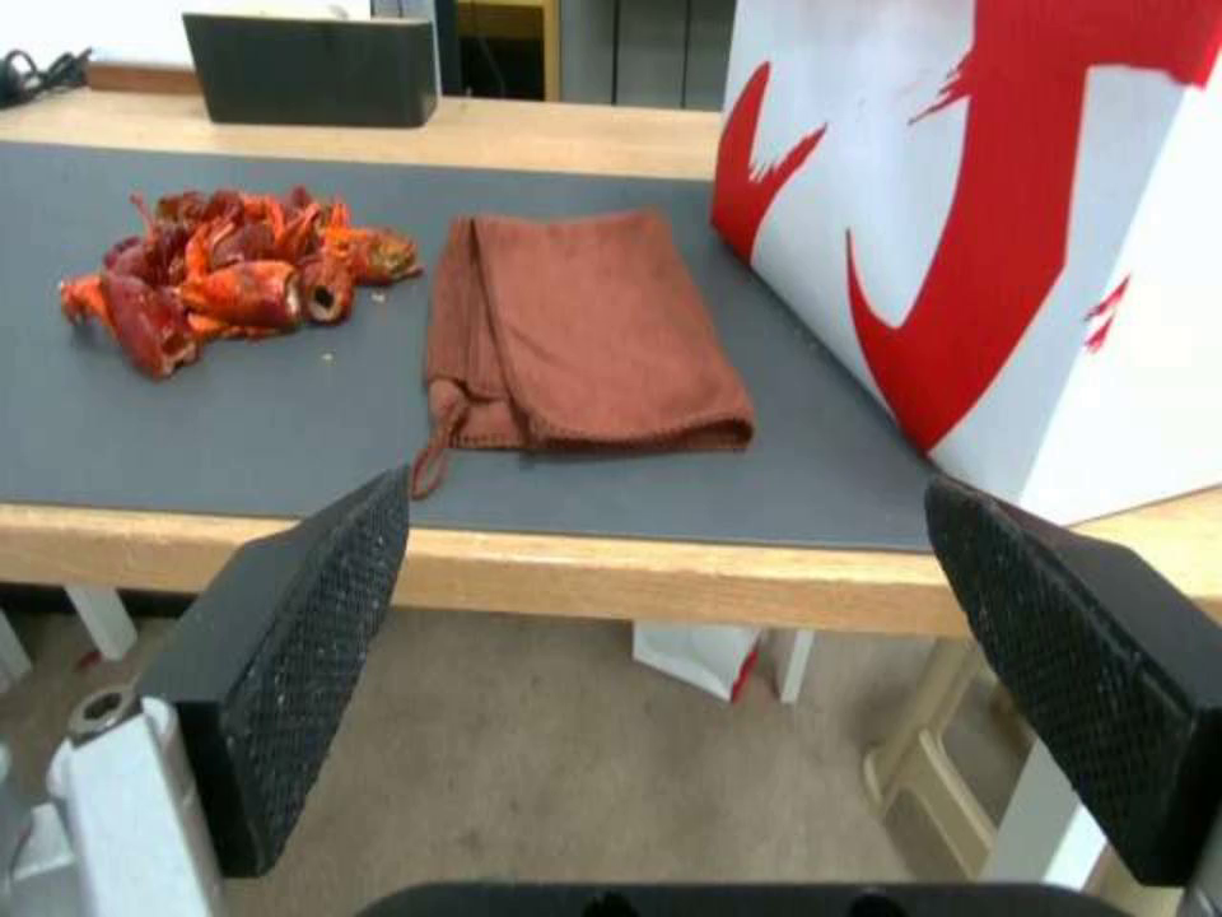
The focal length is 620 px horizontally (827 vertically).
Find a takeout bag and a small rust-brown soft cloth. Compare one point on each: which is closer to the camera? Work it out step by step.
Takeout bag: pixel (974, 186), depth ≈ 24.7 cm
Small rust-brown soft cloth: pixel (570, 329), depth ≈ 33.4 cm
Compare the depths: 24.7 < 33.4
Closer to the camera: takeout bag
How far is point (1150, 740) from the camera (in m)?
0.073
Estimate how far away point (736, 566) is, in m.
0.236
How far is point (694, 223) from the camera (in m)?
0.491
